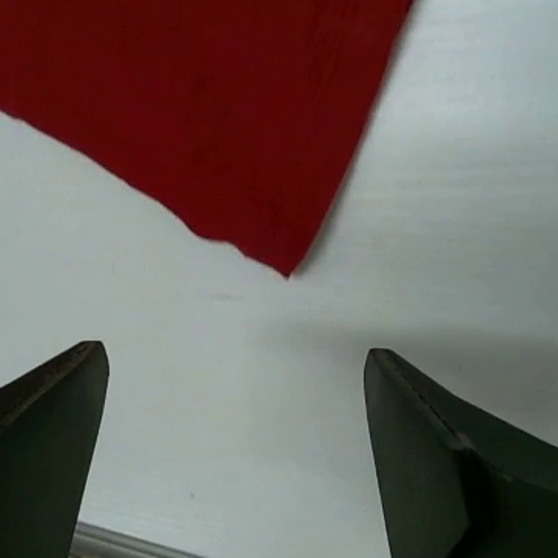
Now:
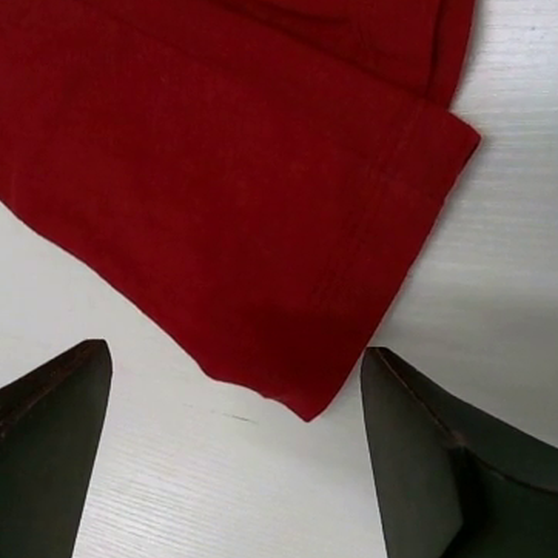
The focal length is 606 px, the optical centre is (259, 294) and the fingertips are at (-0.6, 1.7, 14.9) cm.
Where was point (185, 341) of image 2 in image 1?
[172, 203]
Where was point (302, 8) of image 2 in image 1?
out of view
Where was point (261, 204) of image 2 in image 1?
[238, 67]
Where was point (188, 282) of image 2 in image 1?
[174, 151]
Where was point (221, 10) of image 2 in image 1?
out of view
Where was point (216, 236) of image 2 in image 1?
[198, 104]
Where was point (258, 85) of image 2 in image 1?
out of view
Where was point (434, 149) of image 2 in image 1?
out of view
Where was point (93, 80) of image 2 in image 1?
out of view
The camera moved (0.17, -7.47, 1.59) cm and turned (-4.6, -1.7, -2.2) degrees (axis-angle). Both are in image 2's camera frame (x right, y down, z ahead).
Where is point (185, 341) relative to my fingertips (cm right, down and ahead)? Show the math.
In image 1: (172, 203)
Lens distortion: small
Corrected for the turn = (172, 203) rotated by (4.6, 1.7, 2.2) degrees = (194, 150)
Shift in y = 150 − 341 = -191 px
Pixels from centre = 150 − 294 = -144 px
Depth = (focal length × move down − pixels from centre × move ahead) / shift = (606 × (-7.47) − (-144) × 1.59) / (-191) = (-4526.82 − (-228.96)) / (-191) = -4297.86 / (-191) = 22.5 cm
Right of the camera = (x − centre x) × depth / focal length = (185 − 259) × 22.5 / 606 = -2.7 cm
Down from the camera = (y − centre y) × depth / focal length = (341 − 294) × 22.5 / 606 = 1.7 cm
From the fingertips = (right, down, depth) − fingertips = (-2.7, 1.7, 22.5) − (-0.6, 1.7, 14.9) = (-2.1, 0.0, 7.6) cm
Would the fingertips close on that exact spot? no
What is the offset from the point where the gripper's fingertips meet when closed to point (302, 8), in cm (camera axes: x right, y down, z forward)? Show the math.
In image 1: out of view, so can't triangulate
Depth by eye ≈ 16.9 cm
Right of the camera = (x − centre x) × depth / focal length = (302 − 259) × 16.9 / 606 = 1.2 cm
Down from the camera = (y − centre y) × depth / focal length = (8 − 294) × 16.9 / 606 = -8.0 cm
From the fingertips = (right, down, depth) − fingertips = (1.2, -8.0, 16.9) − (-0.6, 1.7, 14.9) = (1.8, -9.7, 2.0) cm
Would the fingertips close on that exact spot? no
